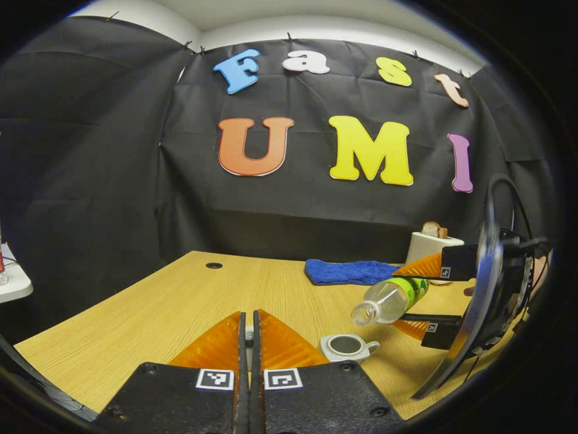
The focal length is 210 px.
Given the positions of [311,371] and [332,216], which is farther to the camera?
[332,216]

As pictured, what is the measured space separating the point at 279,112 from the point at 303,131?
14.2 centimetres

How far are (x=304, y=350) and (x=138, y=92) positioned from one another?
1046 millimetres

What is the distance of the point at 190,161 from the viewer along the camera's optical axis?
2.471 feet

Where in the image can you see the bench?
(169, 307)

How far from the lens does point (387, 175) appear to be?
0.70 meters

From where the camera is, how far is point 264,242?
73.8cm

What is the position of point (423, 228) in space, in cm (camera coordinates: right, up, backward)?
(48.3, -3.9, -62.5)

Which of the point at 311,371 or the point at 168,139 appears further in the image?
the point at 168,139

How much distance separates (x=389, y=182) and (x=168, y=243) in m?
0.93

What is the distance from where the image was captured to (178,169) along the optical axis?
753 mm

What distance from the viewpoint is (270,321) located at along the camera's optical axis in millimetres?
126

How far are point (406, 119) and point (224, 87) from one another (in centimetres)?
82.5

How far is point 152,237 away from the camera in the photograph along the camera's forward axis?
718 mm

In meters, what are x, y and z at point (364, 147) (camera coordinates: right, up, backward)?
(0.293, 0.291, -0.709)

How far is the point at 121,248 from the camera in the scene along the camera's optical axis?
57.1 centimetres

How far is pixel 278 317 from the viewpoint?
0.34 m

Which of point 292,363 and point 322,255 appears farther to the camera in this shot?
point 322,255

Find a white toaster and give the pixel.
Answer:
[427,247]
